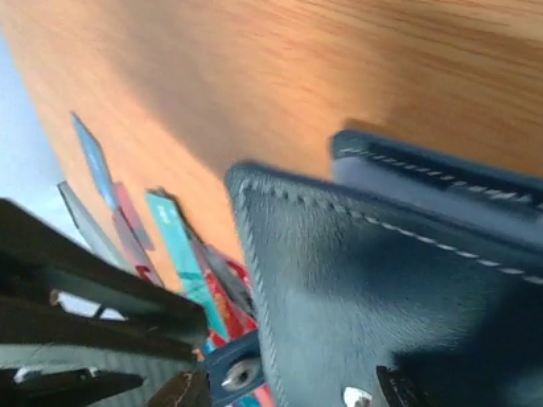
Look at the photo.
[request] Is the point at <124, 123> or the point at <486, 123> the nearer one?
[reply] point at <486, 123>
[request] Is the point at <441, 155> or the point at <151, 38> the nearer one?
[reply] point at <441, 155>
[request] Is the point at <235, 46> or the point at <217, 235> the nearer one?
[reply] point at <235, 46>
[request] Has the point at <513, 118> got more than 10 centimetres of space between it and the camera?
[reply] no
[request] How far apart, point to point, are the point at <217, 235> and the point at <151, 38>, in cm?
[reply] 8.7
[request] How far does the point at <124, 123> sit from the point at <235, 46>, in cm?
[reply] 15.3
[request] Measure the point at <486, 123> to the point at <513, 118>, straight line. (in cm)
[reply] 0.5
